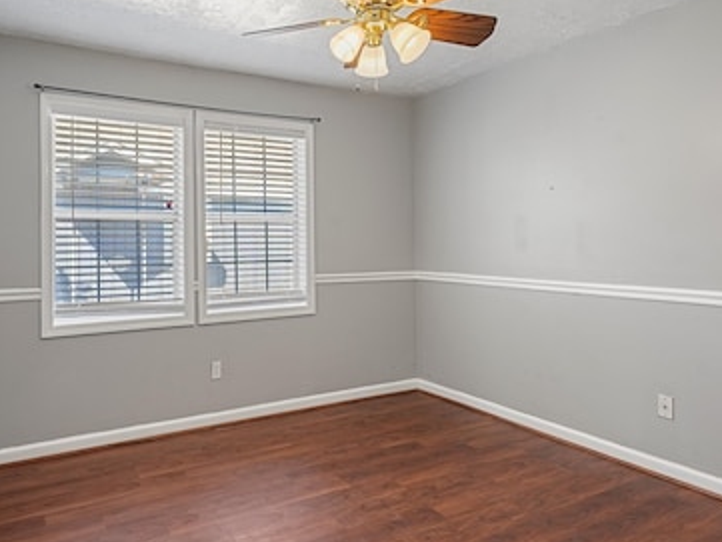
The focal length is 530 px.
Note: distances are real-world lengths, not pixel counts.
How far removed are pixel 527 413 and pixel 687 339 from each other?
114cm

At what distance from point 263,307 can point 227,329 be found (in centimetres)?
34

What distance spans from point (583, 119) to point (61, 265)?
3.29m

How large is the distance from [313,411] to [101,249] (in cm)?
190

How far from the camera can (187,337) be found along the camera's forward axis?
11.3ft

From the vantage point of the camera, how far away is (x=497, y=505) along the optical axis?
271 cm

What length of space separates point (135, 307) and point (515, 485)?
2.42 m

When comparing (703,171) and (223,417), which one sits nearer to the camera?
(703,171)

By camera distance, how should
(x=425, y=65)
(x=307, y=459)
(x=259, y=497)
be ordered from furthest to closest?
(x=425, y=65) → (x=307, y=459) → (x=259, y=497)

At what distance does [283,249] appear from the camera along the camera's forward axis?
400 centimetres

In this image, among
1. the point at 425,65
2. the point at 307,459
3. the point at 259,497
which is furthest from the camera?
the point at 425,65

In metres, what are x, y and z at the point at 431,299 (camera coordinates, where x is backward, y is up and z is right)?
(-4.52, -0.22, 0.53)

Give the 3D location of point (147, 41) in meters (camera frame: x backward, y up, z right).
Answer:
(-2.94, 1.36, -1.27)

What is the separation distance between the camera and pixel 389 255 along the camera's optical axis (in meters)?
4.49

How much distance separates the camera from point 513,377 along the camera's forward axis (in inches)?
154

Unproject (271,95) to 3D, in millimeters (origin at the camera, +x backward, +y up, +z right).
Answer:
(-3780, 1287, -679)

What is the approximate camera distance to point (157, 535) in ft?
7.31

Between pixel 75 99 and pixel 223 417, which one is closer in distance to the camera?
pixel 75 99

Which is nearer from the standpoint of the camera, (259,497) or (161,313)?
(259,497)

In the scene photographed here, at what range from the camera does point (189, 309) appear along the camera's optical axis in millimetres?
3449

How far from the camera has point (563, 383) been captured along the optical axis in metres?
3.61

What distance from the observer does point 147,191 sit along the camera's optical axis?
3302mm

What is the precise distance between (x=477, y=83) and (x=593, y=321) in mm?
1864
